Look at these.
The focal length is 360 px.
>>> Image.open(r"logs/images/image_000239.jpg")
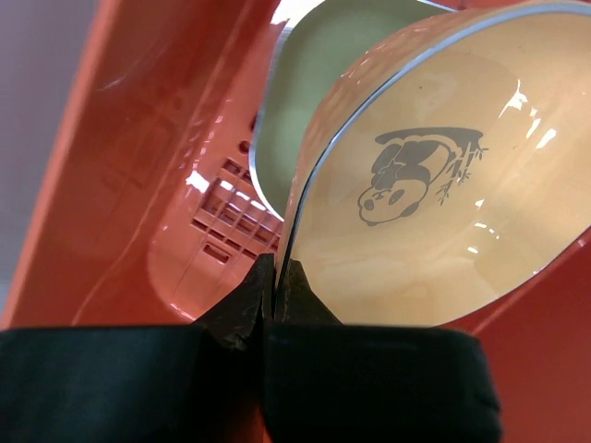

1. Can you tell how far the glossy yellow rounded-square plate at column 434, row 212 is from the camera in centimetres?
17.9 centimetres
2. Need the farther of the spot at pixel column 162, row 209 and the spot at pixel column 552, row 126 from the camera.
the spot at pixel column 162, row 209
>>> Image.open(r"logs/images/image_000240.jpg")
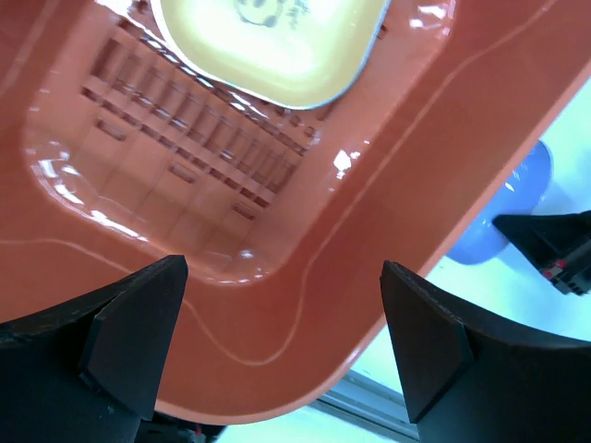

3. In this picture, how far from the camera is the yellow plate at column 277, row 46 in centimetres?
26.5 centimetres
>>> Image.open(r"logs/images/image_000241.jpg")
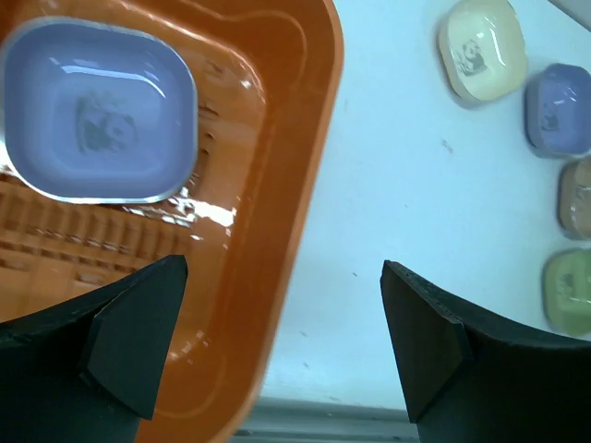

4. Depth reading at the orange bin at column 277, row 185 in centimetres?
32.0 centimetres
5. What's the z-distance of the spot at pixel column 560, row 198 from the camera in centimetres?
62.0 centimetres
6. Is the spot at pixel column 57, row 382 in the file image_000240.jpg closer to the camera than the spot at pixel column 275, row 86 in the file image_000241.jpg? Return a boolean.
true
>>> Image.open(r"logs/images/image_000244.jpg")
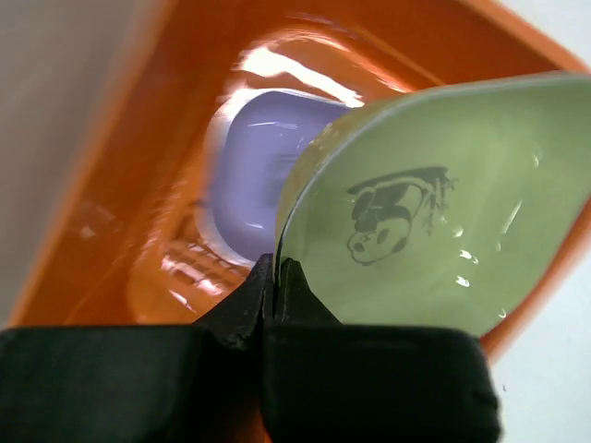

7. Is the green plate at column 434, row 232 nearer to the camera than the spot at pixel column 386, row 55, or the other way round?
the green plate at column 434, row 232
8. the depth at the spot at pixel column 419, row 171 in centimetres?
17.4 centimetres
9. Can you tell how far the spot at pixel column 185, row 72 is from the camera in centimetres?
25.7 centimetres
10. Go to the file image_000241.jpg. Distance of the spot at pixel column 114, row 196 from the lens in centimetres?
30.2 centimetres
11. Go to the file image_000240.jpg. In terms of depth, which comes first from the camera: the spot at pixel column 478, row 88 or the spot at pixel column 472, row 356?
the spot at pixel column 472, row 356
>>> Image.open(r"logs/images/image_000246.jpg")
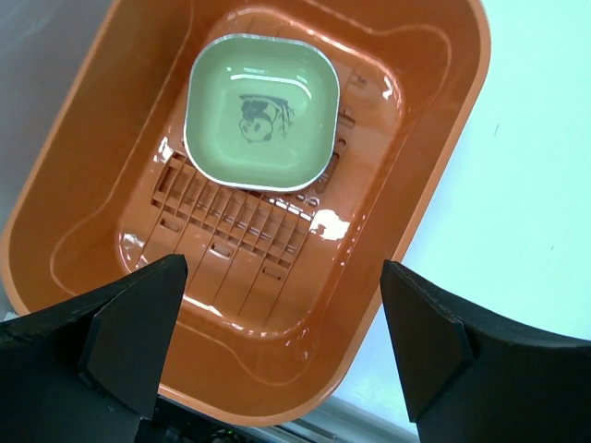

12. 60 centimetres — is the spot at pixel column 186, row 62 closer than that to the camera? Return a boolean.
true
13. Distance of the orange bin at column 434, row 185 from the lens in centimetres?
27.1 centimetres
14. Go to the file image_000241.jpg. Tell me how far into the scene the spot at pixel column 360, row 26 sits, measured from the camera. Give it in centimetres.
47.3 centimetres
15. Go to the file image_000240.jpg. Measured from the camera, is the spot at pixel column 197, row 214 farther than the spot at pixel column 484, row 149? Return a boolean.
true
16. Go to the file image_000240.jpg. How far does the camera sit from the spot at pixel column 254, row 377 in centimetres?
25.0 centimetres
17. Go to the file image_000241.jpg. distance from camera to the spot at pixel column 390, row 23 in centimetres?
49.0 centimetres
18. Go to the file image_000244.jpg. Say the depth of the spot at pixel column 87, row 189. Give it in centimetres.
22.3 centimetres
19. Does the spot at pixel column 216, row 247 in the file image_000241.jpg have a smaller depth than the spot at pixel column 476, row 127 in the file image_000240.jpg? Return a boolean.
false
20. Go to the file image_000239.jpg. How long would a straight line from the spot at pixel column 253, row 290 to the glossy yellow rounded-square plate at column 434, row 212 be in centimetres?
11.3 centimetres
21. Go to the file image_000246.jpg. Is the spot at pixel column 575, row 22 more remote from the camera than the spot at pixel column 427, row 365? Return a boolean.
true
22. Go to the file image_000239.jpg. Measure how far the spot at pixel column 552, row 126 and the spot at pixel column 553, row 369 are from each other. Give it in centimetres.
14.1 centimetres
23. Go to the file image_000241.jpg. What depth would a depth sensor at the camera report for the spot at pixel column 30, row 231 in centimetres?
32.8 centimetres
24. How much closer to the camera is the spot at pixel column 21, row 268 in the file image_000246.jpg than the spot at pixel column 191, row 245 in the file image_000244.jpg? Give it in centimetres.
9.5 centimetres
